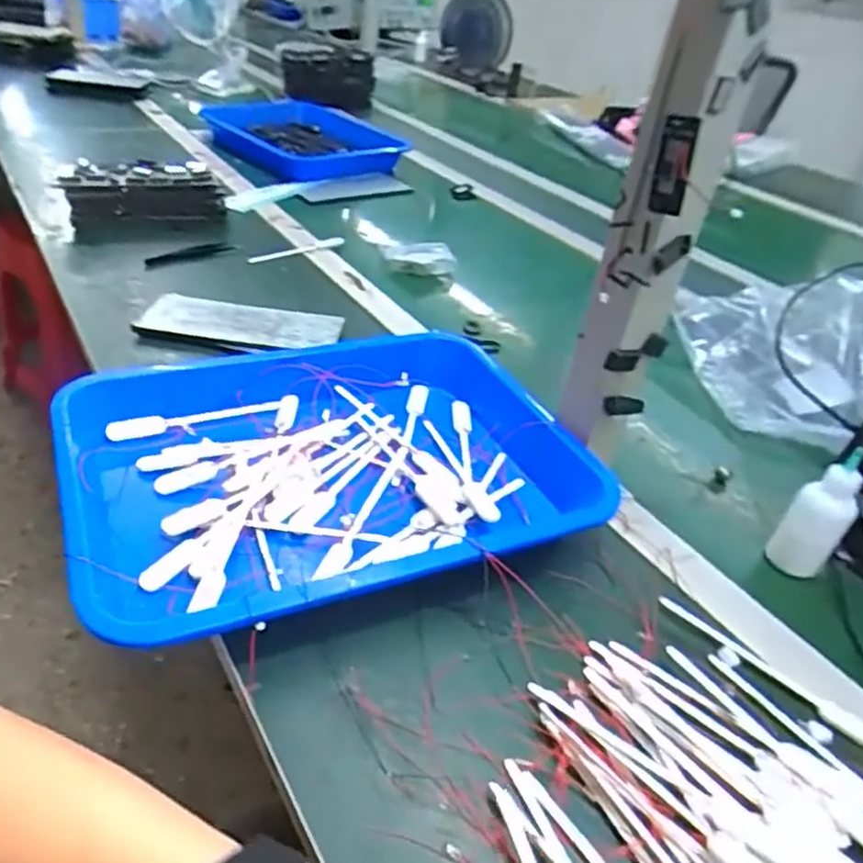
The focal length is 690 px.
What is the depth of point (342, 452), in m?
0.496
